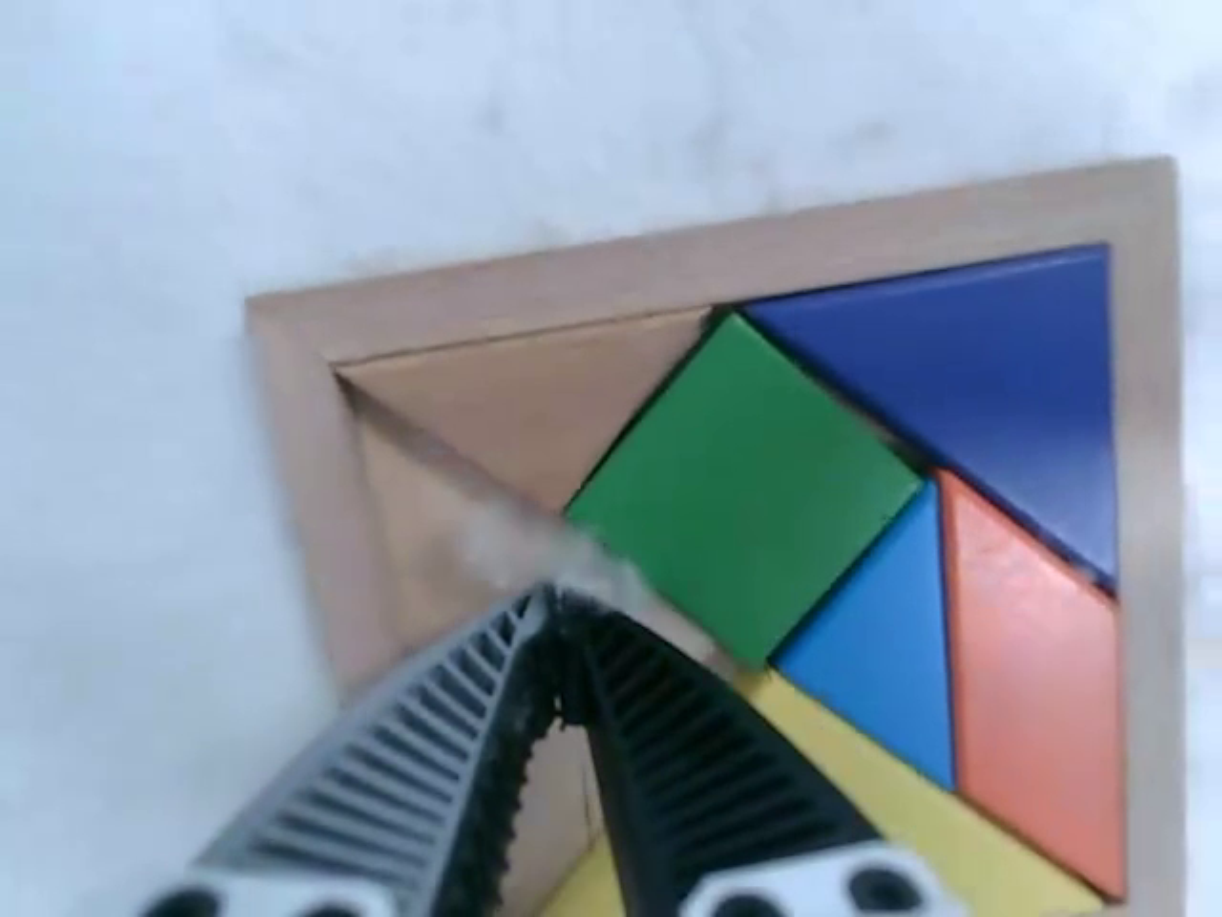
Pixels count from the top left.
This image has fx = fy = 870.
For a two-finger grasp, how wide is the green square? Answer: 0.033 m
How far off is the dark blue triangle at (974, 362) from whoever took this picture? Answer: 0.104 m
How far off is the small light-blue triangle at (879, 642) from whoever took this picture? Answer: 0.114 m
